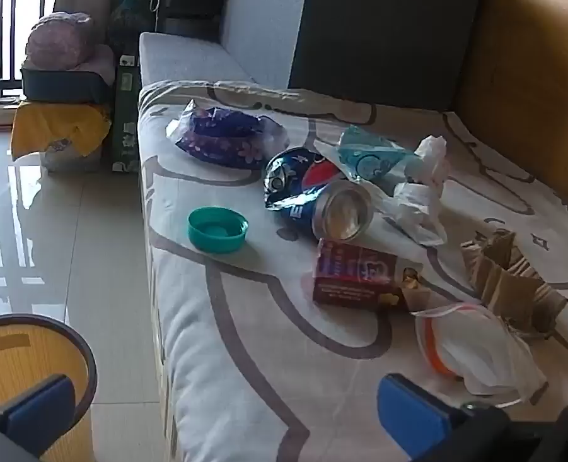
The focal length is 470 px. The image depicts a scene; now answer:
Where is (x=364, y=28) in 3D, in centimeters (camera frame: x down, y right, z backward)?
(-34.7, 14.4, -74.5)

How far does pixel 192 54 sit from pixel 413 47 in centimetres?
56.0

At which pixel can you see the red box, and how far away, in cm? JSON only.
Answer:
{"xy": [359, 276], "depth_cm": 34.2}

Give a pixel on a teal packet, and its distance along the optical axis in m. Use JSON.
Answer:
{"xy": [372, 159], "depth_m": 0.528}

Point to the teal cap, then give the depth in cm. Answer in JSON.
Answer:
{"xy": [219, 228], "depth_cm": 38.7}

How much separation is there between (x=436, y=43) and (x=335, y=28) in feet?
0.679

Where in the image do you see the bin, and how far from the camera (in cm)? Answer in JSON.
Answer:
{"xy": [12, 373], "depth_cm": 64.5}

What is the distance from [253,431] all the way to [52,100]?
149.1cm

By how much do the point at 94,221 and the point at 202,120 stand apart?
967mm

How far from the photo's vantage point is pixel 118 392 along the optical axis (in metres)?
0.841

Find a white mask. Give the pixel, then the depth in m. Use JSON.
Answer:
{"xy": [479, 355], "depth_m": 0.293}

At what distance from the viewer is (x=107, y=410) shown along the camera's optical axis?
31.23 inches

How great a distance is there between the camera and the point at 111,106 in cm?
150.2

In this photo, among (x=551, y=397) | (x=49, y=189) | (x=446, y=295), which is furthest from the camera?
(x=49, y=189)

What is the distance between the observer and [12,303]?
97.9 centimetres

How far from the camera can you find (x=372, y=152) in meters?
0.527

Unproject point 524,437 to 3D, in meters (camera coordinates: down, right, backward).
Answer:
(0.038, 0.048, -0.076)

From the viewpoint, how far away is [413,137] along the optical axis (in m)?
0.773

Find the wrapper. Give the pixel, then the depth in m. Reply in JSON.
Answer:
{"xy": [227, 134], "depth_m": 0.514}

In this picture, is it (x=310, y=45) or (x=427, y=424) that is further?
(x=310, y=45)

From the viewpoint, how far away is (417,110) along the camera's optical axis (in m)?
0.851

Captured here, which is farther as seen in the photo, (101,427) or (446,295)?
(101,427)

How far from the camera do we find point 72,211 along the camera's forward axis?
1.376 meters
